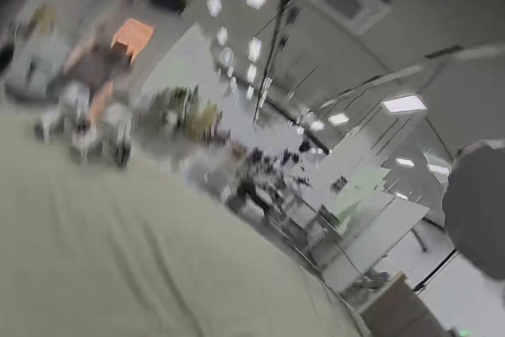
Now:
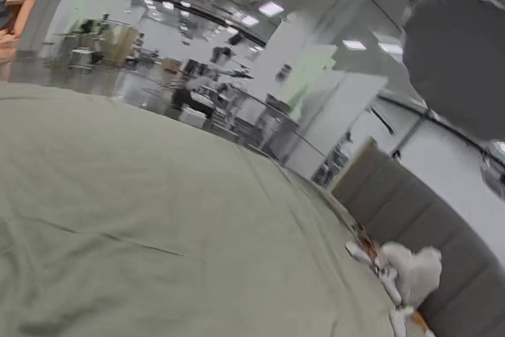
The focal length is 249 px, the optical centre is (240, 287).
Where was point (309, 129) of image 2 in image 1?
[351, 245]
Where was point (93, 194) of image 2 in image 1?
[232, 298]
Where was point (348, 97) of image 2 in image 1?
[391, 221]
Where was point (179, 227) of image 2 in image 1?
[276, 335]
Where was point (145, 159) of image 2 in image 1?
[251, 273]
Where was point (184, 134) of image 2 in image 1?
[266, 248]
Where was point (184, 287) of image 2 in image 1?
out of view
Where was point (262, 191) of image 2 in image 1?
[315, 311]
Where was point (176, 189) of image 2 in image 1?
[271, 305]
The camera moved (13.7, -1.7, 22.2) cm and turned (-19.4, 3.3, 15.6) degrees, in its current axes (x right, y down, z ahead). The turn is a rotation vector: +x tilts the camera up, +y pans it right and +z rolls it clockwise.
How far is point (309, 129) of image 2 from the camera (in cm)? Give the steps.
In image 1: (351, 245)
Lens distortion: too large to triangulate
Depth ≈ 293.0 cm
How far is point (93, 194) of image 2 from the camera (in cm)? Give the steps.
In image 1: (232, 298)
Lens distortion: too large to triangulate
Depth ≈ 29.1 cm
